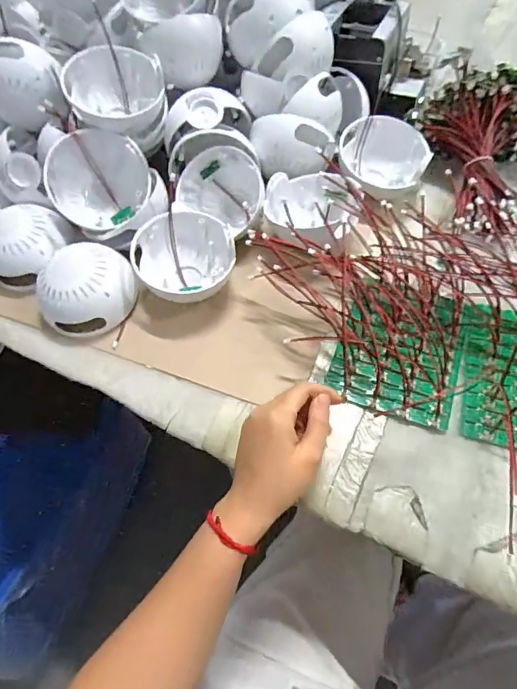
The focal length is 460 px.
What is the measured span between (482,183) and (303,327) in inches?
11.82

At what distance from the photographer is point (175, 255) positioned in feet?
1.82

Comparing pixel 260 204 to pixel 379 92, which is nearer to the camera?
pixel 260 204

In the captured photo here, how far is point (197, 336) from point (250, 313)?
2.60 inches

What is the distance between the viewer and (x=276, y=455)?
0.38m

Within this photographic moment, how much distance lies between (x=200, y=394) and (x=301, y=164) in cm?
32.0

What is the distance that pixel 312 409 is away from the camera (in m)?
0.41

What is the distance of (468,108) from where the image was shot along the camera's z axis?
57.1cm

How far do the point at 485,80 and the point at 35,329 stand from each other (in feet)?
2.04

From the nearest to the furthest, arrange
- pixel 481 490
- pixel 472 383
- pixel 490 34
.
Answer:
1. pixel 481 490
2. pixel 472 383
3. pixel 490 34

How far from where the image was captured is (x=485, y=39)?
2.714 ft

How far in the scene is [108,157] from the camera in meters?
0.54

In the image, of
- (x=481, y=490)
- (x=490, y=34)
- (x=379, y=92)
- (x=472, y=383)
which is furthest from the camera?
(x=490, y=34)

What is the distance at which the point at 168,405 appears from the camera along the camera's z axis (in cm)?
47.2

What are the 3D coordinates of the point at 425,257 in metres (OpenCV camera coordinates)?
(0.175, -0.091, 0.477)

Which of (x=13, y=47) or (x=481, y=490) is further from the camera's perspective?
(x=13, y=47)

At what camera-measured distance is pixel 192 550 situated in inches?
15.34

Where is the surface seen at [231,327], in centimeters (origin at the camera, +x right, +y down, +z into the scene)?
(-3.1, -1.9, 51.8)

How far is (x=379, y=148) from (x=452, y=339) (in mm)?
287

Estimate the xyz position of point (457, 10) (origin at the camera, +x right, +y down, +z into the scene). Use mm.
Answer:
(388, -652, 890)

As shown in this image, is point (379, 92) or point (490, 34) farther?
point (490, 34)

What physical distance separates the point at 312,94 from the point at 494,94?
23.3 centimetres

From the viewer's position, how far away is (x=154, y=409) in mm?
468
